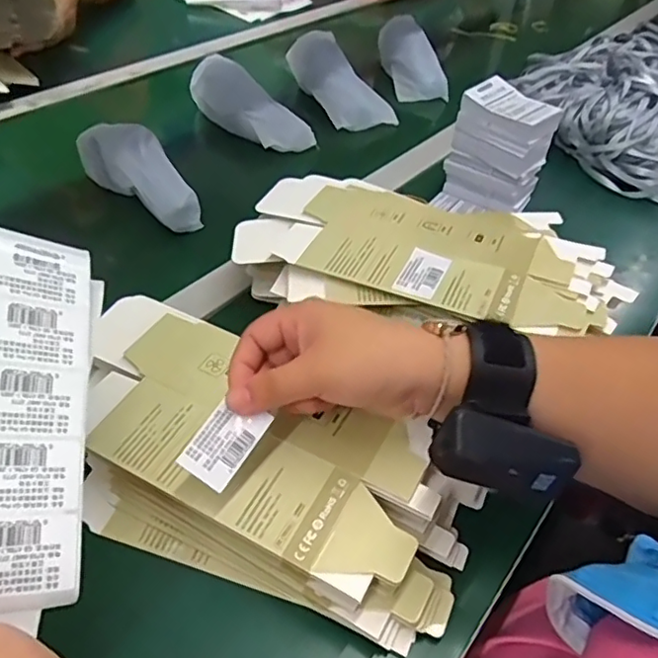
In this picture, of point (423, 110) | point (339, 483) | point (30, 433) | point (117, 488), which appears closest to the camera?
point (30, 433)

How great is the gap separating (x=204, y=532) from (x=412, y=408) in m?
0.148

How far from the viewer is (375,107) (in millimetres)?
806

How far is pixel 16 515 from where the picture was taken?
0.238m

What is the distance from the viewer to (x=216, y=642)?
13.78 inches

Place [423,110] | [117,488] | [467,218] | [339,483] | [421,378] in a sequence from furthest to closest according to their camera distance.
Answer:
[423,110] → [467,218] → [117,488] → [339,483] → [421,378]

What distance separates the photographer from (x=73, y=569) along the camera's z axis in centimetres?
24.1

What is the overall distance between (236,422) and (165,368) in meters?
0.100

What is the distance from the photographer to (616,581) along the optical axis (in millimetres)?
276

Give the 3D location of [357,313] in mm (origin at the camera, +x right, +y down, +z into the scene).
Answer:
(16, -9, 324)

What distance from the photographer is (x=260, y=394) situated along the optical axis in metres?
0.315

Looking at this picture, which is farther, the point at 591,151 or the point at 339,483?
the point at 591,151

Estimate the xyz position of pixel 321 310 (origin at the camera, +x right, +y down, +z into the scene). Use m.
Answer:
(-0.004, -0.010, 0.322)

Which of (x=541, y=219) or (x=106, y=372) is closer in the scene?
(x=106, y=372)

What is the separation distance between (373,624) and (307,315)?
16.8cm

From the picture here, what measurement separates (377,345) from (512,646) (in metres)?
0.244

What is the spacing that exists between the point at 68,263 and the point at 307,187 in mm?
276

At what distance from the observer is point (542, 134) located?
0.581 metres

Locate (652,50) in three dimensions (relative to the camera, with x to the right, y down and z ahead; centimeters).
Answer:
(48.1, -41.4, 86.7)

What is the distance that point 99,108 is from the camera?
3.831 ft

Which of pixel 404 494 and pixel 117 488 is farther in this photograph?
pixel 117 488

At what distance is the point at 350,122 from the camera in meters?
0.769

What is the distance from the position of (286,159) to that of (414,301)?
397 millimetres
